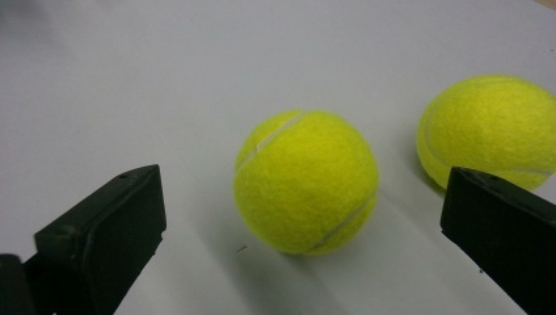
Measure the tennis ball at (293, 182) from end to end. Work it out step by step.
Actual size ≈ 5.9 cm
Edge pixels: (234, 182), (377, 182)
Apparent size = 377 − 234 = 143 px
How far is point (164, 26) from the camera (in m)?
0.242
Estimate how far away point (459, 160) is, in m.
0.138
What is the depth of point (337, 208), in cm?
10.4
